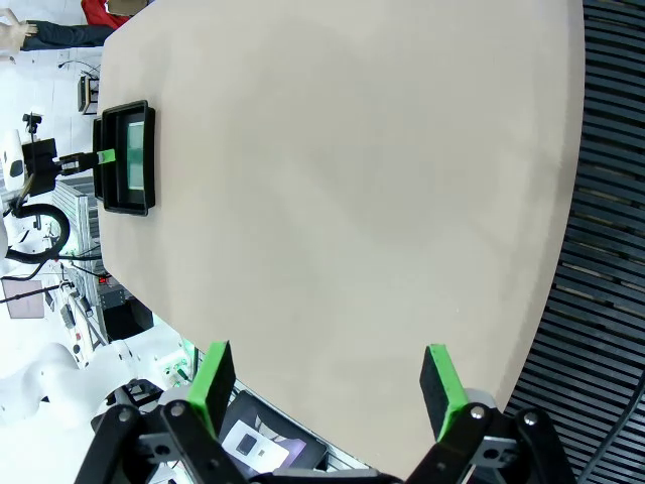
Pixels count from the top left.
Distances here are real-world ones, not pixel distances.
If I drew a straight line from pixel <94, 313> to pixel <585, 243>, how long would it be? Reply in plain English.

In the real scene, pixel <94, 313> and pixel <585, 243> are separated by 2128mm, point to point.

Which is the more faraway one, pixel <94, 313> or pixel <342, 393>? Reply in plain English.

Comparing pixel <342, 393> and pixel <94, 313>, the more distant object is pixel <94, 313>.

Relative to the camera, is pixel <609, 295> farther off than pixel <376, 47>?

Nope.

